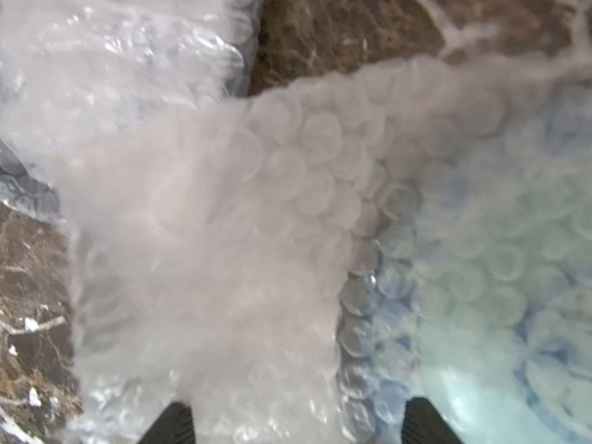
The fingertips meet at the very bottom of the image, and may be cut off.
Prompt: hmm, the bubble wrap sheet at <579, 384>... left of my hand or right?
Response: Right.

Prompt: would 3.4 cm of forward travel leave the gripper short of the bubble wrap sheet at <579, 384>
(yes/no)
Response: No.

